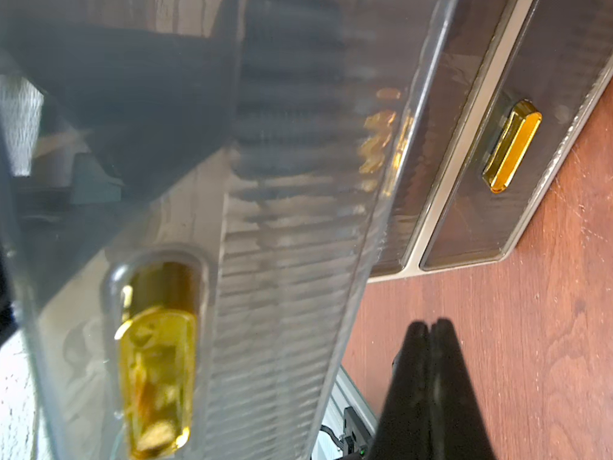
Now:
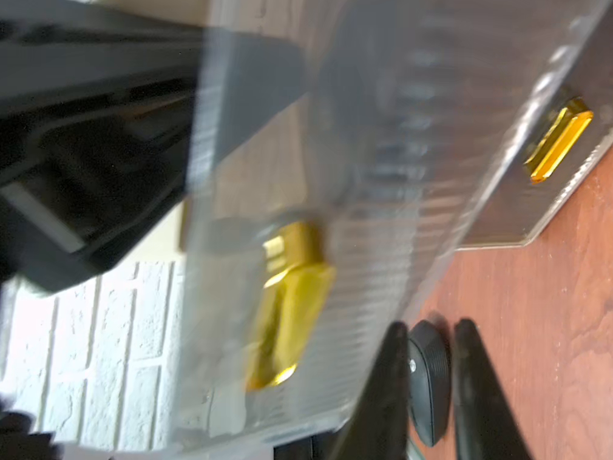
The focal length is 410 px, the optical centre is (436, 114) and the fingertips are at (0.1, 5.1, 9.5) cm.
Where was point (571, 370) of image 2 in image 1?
[550, 378]
